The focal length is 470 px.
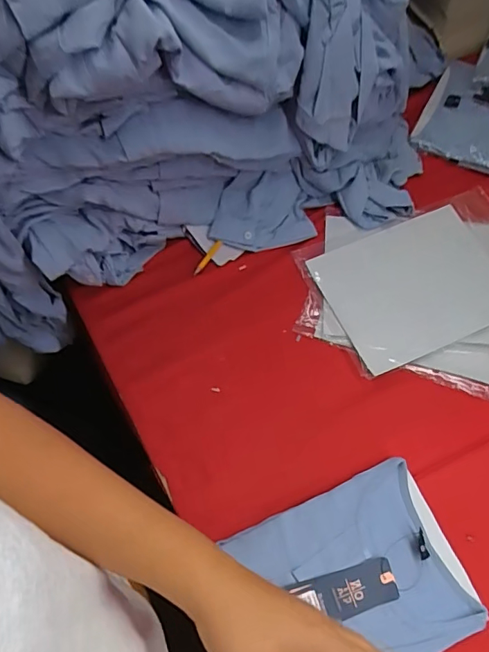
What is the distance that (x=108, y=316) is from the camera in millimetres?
662

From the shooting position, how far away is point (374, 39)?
2.048 feet

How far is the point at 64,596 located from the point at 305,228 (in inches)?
23.48

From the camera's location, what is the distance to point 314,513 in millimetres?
504

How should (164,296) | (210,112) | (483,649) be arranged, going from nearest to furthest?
1. (483,649)
2. (210,112)
3. (164,296)

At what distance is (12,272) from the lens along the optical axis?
63.5cm

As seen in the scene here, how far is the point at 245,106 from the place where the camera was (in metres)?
0.596

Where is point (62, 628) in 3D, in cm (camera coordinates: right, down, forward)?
(-9.9, 16.7, 24.4)

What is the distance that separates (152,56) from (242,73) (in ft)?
0.334

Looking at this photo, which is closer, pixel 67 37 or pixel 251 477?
pixel 67 37

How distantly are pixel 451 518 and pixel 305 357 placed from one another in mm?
280

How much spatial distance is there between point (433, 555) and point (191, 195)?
0.558m

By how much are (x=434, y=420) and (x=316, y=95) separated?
43.0 cm

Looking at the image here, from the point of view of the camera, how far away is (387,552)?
471 mm

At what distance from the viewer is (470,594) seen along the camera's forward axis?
0.453 meters

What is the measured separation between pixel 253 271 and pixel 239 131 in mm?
174

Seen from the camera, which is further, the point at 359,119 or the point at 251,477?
the point at 359,119

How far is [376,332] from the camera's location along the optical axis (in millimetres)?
635

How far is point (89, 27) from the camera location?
0.483 meters

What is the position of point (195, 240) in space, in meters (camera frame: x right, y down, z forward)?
(-0.064, -0.113, 0.714)

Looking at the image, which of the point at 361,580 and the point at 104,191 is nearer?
the point at 361,580

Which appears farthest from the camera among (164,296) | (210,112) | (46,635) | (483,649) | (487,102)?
(487,102)

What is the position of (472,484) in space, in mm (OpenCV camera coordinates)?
(289, 201, 536)
